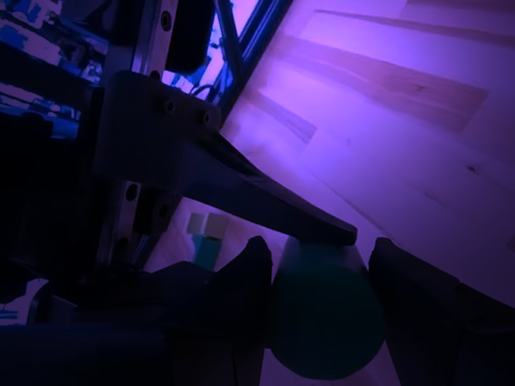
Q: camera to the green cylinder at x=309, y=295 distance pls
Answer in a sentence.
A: Its depth is about 8.5 cm.
